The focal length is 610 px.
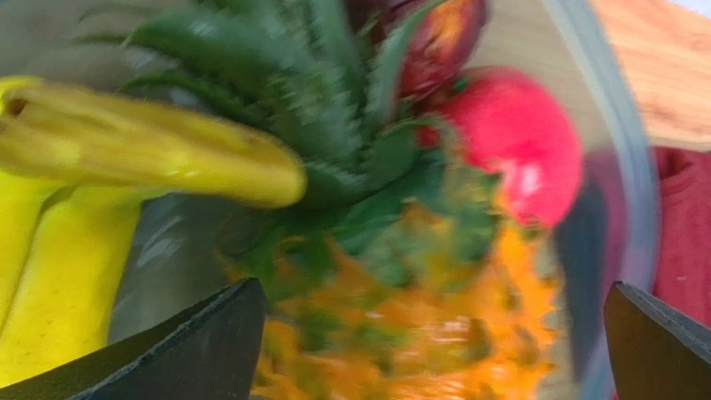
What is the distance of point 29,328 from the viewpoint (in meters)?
0.153

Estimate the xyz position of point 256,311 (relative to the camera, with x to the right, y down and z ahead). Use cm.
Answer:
(-2.3, 2.6, 14.6)

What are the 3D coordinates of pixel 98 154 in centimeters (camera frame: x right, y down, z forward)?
(-4.6, -0.8, 11.8)

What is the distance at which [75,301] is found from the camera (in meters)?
0.157

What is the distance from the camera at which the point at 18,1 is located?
8.02 inches

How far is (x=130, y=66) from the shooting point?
0.221 metres

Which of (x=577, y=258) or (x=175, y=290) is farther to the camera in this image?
(x=577, y=258)

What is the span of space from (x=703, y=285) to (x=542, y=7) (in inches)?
8.09

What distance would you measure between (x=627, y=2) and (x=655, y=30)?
38 mm

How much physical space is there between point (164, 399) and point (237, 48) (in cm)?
9.2

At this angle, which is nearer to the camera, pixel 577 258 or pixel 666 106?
pixel 577 258

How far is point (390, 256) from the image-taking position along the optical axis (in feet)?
0.472

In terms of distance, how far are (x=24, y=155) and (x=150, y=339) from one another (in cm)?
3.9

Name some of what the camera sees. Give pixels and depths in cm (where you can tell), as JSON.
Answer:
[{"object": "pineapple", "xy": [421, 300]}, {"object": "grey-green tray", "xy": [621, 160], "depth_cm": 36.0}]

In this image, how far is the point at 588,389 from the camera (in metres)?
0.354

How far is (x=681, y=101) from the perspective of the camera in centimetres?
44.6

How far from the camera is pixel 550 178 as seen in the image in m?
0.231

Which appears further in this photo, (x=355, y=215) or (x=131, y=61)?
(x=131, y=61)
